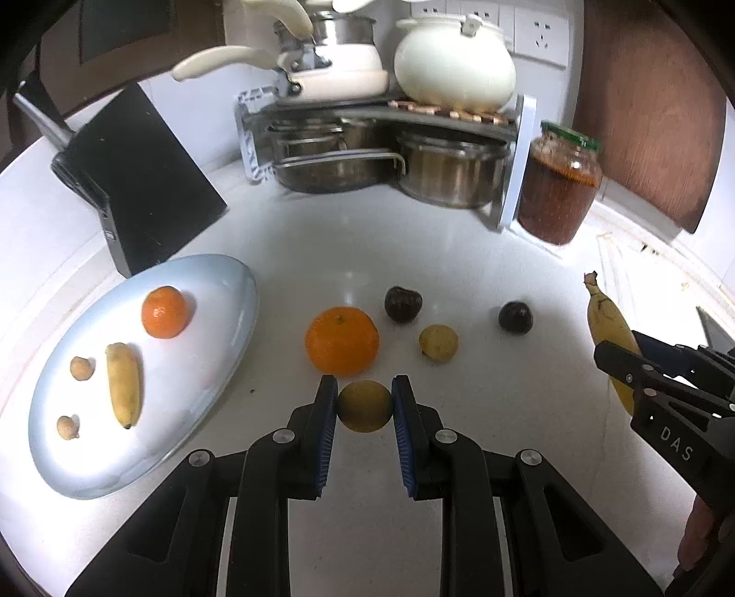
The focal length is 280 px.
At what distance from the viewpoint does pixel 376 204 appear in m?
0.356

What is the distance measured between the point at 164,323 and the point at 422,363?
8.15 inches

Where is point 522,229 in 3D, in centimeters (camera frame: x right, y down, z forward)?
(20.3, -10.6, 31.1)

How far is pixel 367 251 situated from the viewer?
0.284 m

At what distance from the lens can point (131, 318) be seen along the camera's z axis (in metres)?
0.223

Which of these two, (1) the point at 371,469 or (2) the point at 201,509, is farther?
(1) the point at 371,469

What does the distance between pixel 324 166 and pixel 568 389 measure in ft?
1.232

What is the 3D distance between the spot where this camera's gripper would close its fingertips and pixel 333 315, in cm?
6.0

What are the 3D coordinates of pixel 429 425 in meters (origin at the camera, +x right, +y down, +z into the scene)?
(0.021, 0.037, 0.085)

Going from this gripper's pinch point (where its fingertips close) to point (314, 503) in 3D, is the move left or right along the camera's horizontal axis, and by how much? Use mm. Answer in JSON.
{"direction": "left", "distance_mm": 28}

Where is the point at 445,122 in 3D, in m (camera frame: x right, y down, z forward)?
(0.084, -0.197, 0.238)

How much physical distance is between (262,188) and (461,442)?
0.462 meters

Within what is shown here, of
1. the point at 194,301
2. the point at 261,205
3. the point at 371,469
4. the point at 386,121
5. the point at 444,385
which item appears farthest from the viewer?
the point at 261,205

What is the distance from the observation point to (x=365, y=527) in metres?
0.122

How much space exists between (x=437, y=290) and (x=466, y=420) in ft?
0.394

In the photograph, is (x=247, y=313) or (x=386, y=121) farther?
(x=386, y=121)

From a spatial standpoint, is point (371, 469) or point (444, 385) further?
point (444, 385)

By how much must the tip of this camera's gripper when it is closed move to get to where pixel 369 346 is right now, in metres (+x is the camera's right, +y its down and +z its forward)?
(0.004, -0.013, 0.046)

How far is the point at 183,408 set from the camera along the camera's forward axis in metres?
0.164

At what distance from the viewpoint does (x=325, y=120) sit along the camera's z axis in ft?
0.991

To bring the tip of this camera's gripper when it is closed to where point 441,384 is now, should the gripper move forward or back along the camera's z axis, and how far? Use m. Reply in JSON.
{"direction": "forward", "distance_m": 0.053}

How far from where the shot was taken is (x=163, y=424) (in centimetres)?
15.4

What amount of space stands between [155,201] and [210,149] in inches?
7.48

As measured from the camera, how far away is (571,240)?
11.80 inches

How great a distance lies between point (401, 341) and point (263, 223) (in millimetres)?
242

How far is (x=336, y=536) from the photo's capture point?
11.9cm

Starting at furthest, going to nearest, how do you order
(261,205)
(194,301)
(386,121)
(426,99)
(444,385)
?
(261,205) > (386,121) > (426,99) > (194,301) > (444,385)
